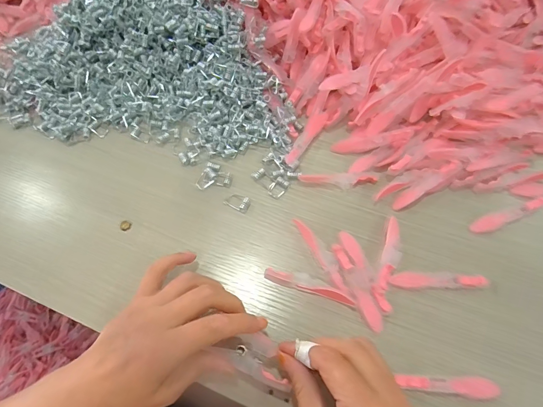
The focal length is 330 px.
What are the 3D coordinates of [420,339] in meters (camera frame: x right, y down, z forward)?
(0.120, 0.111, 0.286)

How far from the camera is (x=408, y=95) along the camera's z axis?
1.160 ft

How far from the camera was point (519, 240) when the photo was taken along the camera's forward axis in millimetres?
333

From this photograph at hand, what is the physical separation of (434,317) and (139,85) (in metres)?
0.386

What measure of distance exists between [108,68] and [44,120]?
0.323 feet

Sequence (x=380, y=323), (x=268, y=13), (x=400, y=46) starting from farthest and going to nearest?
(x=268, y=13)
(x=400, y=46)
(x=380, y=323)

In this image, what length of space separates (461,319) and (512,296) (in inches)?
1.98

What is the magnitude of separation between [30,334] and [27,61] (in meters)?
0.697

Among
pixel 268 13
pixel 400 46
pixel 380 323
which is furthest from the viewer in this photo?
pixel 268 13

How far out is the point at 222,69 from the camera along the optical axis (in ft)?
1.268

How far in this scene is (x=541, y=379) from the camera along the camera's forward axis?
0.912 feet

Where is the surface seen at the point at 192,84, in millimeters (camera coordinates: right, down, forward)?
(-94, -140, 383)

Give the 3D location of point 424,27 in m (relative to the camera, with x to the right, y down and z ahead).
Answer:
(0.153, -0.179, 0.356)

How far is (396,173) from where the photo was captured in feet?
1.154

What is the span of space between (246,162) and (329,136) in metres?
0.099

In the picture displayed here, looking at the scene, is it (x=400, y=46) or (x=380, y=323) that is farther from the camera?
(x=400, y=46)

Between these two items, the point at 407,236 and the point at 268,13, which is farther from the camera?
the point at 268,13

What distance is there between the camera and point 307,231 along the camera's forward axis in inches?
12.57

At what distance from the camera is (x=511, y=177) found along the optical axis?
35.4 centimetres

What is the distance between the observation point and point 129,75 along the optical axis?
381 millimetres

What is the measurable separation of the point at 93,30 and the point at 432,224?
43.9cm

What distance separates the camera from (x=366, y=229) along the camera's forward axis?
0.331 meters

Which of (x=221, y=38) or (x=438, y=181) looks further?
(x=221, y=38)
